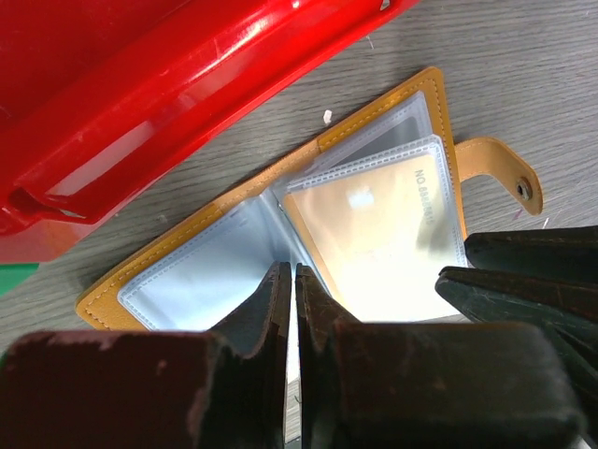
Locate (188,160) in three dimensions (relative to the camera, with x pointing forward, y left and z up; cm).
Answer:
(12.0, 3.7, 2.2)

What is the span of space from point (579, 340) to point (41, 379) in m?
0.13

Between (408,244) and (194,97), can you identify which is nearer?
(194,97)

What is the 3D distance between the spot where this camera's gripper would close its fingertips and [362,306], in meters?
0.04

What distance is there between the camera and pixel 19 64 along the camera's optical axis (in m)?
0.09

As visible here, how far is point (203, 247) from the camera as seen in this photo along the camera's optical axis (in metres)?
0.13

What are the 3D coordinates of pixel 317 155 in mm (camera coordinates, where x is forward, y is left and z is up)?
(137, -6, 26)

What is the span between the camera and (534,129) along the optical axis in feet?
0.62

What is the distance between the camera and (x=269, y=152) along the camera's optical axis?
13.1cm

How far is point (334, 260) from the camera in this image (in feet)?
0.50

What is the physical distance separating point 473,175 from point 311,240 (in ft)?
0.29

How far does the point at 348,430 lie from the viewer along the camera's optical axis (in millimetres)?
32

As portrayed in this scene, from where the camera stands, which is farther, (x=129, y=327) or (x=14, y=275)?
(x=129, y=327)

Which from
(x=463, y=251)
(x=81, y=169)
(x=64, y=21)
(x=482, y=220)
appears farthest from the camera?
(x=482, y=220)

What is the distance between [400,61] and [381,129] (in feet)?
0.09

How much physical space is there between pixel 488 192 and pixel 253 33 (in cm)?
16.9

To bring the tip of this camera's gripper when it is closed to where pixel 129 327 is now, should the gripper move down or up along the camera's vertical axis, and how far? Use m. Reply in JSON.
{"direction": "down", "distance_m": 0.018}

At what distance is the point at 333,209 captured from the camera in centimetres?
13.8

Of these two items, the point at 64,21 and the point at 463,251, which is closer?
the point at 64,21

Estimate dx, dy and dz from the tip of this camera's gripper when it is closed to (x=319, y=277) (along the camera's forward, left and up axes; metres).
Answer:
(0.006, -0.011, -0.003)

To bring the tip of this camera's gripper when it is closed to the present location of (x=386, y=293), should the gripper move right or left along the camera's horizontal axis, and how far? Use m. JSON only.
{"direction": "right", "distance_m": 0.042}

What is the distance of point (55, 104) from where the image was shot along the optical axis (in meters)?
0.07

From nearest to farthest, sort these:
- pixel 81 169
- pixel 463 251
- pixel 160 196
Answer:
pixel 81 169, pixel 160 196, pixel 463 251

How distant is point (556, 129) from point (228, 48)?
201 mm

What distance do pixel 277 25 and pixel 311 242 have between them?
0.284ft

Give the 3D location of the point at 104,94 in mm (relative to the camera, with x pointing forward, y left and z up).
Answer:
(67, 36, 24)

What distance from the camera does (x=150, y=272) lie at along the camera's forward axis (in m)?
0.13
